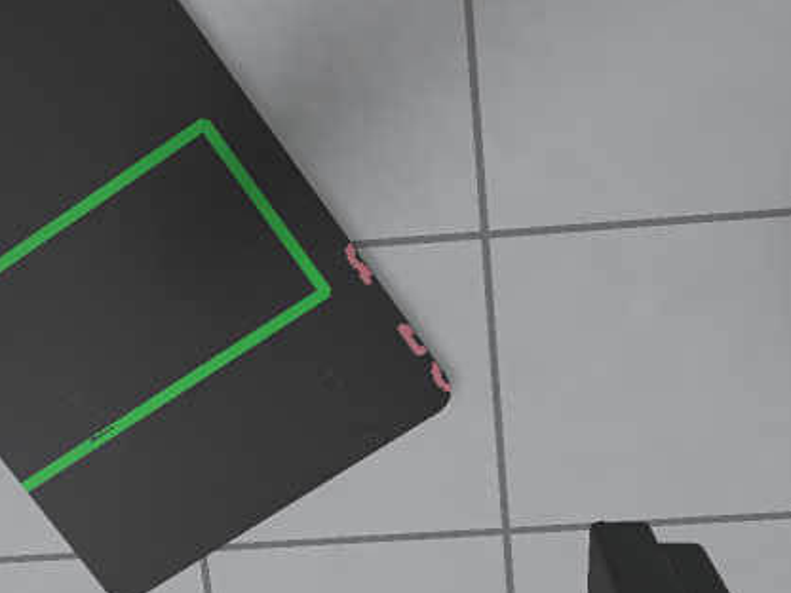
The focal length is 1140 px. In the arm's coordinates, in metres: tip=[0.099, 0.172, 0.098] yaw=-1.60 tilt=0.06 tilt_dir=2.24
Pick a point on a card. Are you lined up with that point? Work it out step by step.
Card: at (82, 219)
Where the gripper would land: (289, 443)
Offset right in the picture ≈ -0.026 m
Offset up in the picture ≈ 0.029 m
Picture right, in the arm's axes = (cos(yaw), sin(yaw)) = (cos(-1.60), sin(-1.60)) = (-0.029, -1.000)
Picture up, in the arm's axes = (-sin(yaw), cos(yaw)) = (1.000, -0.029)
Move = offset right × picture right + offset up × picture up = -0.026 × (-0.029, -1.000) + 0.029 × (1.000, -0.029) = (0.030, 0.025) m
Target = tip + move = (0.099, 0.172) + (0.030, 0.025) = (0.129, 0.197) m
Length of the move = √(0.030² + 0.025²) = 0.039 m
Lined up (within 0.02 m)? 0.039 ≥ 0.02, so no
